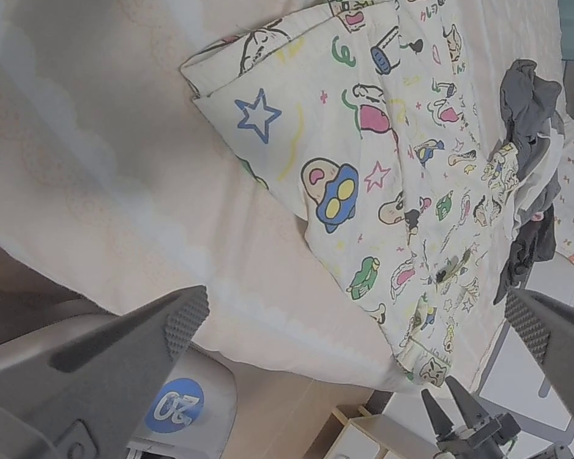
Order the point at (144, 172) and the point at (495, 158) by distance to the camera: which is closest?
point at (144, 172)

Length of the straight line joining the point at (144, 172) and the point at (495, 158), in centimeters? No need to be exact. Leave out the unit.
54

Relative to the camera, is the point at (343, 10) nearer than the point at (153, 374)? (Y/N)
N

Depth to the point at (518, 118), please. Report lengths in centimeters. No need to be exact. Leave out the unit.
47

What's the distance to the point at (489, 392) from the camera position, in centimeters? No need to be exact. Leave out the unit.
113

